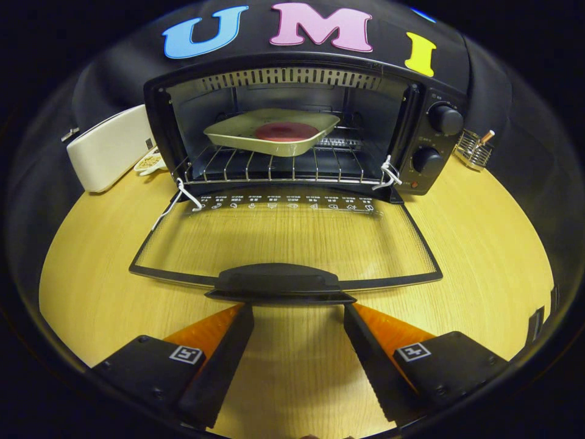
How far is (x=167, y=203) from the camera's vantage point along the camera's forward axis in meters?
0.245

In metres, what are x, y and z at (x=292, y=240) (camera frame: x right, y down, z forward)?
(0.000, 0.026, 0.211)

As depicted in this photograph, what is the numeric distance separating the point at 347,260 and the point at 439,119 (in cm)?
20.0

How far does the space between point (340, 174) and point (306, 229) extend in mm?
84

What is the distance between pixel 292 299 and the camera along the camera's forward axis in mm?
142

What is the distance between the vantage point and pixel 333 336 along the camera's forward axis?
0.139 metres

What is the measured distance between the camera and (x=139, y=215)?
0.231 metres

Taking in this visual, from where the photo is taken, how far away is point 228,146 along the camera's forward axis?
0.206m

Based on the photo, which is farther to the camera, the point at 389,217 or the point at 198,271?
the point at 389,217

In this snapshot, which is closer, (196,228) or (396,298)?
(396,298)

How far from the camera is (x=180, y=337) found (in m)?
0.080

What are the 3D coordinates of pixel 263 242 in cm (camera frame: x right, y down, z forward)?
(-3.1, 2.8, 20.8)

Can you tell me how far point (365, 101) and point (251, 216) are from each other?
25.3cm

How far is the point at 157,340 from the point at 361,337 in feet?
0.379

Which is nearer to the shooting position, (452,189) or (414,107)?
(414,107)

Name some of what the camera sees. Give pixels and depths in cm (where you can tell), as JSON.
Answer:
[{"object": "small dish", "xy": [149, 162], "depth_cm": 30.5}, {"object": "black toaster oven", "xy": [431, 91]}, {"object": "wire holder", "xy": [473, 149]}, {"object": "white box-shaped appliance", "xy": [108, 149]}, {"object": "pale tray", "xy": [233, 135]}, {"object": "wire rack", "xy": [266, 167]}]

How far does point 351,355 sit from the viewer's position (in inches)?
4.84

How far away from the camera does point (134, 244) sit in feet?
0.645
